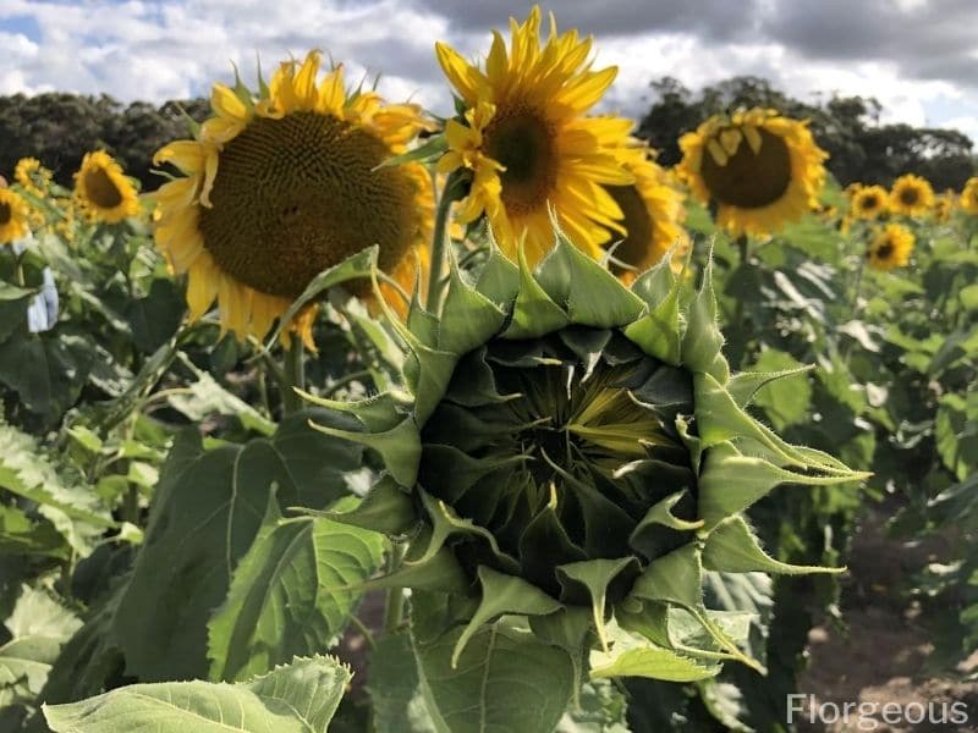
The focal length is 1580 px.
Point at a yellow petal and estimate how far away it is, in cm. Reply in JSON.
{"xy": [460, 72], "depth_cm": 116.0}
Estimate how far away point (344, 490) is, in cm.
108.3
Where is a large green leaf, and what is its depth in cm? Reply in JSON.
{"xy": [216, 538], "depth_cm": 107.1}
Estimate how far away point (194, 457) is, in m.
1.14
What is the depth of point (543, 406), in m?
0.81
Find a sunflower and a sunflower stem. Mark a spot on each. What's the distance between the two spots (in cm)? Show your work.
Sunflower: at (290, 196), depth ≈ 120.5 cm
Sunflower stem: at (441, 238), depth ≈ 114.1 cm
Offset across the image ≈ 12.4 cm
Depth offset = 120.5 − 114.1 = 6.4 cm
Straight-line distance = √(offset across the image² + depth offset²) = √(12.4² + 6.4²) = 14.0 cm
